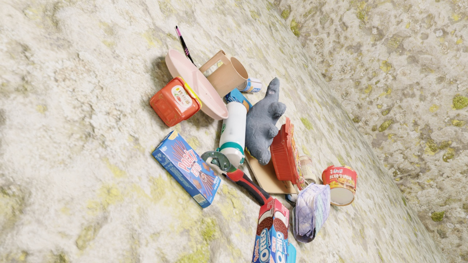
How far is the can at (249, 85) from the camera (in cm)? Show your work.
Edge pixels: (236, 87), (261, 88)
Real span ≈ 8.9 cm
Apparent span = √((261 - 236)² + (88 - 87)²) = 25 px
Focal length ≈ 340 px
Distance from the camera = focal length × real span / apparent span = 340 × 8.9 / 25 = 121.0 cm
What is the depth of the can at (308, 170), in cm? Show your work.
Edge pixels: (304, 155), (310, 183)
Real span ≈ 10.1 cm
Apparent span = √((310 - 304)² + (183 - 155)²) = 29 px
Distance from the camera = focal length × real span / apparent span = 340 × 10.1 / 29 = 118.4 cm
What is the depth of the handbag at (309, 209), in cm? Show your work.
Edge pixels: (313, 183), (307, 242)
Real span ≈ 17.7 cm
Apparent span = √((313 - 307)² + (242 - 183)²) = 59 px
Distance from the camera = focal length × real span / apparent span = 340 × 17.7 / 59 = 102.0 cm
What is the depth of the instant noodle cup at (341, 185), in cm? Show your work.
Edge pixels: (339, 166), (339, 206)
Real span ≈ 15.3 cm
Apparent span = 206 - 166 = 40 px
Distance from the camera = focal length × real span / apparent span = 340 × 15.3 / 40 = 130.1 cm
